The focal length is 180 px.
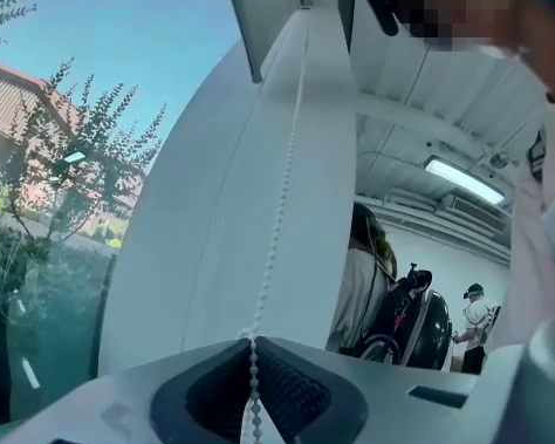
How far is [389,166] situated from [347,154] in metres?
2.137

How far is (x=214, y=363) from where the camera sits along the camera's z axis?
60 mm

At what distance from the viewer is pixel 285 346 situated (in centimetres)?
8.2

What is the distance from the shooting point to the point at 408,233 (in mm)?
2390

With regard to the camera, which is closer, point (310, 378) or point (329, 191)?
point (310, 378)

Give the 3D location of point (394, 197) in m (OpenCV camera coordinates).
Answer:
(1.533, -0.358, 2.216)

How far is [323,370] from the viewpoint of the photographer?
57 mm

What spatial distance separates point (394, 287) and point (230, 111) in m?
0.670

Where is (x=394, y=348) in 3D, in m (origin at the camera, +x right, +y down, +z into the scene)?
(0.352, 0.341, 0.394)

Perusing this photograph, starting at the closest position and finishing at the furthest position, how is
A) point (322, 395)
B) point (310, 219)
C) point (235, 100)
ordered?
point (322, 395) < point (310, 219) < point (235, 100)

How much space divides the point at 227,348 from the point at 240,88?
0.487m

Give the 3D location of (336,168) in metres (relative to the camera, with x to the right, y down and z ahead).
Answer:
(0.096, -0.088, 0.288)

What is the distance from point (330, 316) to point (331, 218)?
137 millimetres

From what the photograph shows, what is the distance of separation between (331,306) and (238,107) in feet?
1.341

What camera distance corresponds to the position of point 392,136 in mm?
1603

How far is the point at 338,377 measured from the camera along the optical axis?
0.171 ft

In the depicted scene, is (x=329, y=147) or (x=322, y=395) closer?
(x=322, y=395)

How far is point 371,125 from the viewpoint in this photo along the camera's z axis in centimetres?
158.6

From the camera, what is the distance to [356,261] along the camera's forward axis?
0.569m

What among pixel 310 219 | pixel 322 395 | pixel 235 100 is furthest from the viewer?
pixel 235 100

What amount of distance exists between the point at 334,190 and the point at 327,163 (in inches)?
1.97

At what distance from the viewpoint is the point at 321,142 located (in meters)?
0.305

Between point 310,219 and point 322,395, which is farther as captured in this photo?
point 310,219
